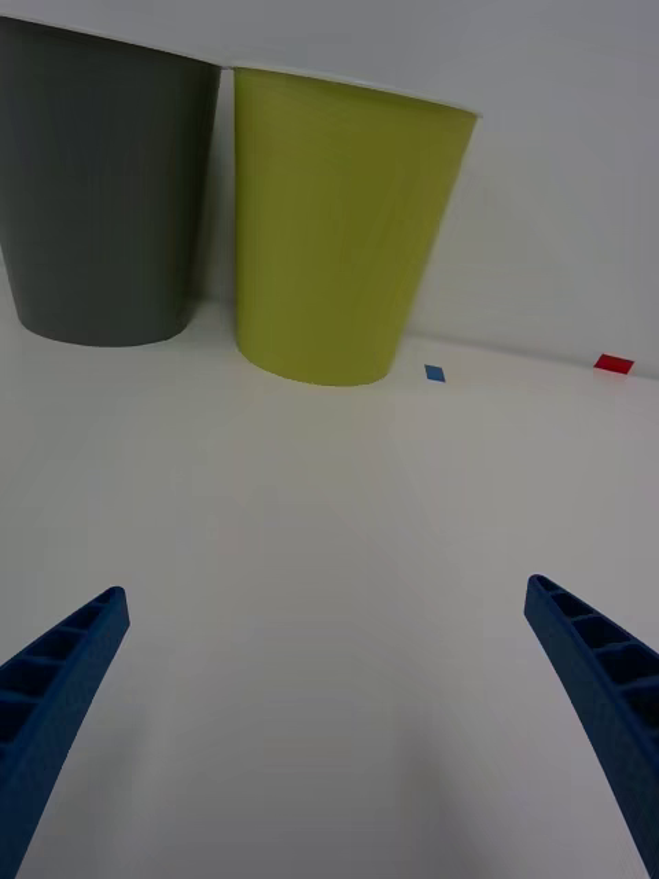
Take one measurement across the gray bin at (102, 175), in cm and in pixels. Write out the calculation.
Actual span ≈ 22.8 cm
Edges: (72, 341), (110, 40)
Apparent span = √((110 - 72)² + (341 - 40)²) = 303 px
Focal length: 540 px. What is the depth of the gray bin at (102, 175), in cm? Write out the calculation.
Distance from the camera = focal length · actual span / apparent span = 540 · 22.8 / 303 = 40.6 cm
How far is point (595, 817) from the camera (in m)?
0.206
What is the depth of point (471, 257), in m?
0.604
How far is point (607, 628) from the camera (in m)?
0.122
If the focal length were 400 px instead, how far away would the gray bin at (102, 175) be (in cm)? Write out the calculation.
Distance from the camera = focal length · actual span / apparent span = 400 · 22.8 / 303 = 30.1 cm
